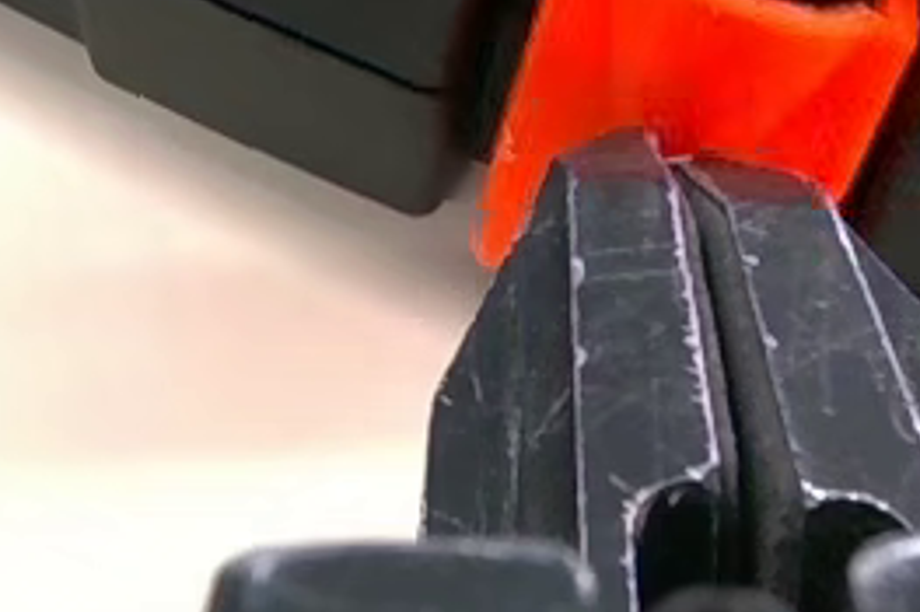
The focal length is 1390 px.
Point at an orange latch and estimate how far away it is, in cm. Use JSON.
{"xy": [697, 43], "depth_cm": 9.4}
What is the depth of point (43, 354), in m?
0.139
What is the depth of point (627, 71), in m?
0.099
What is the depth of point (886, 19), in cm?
9.9
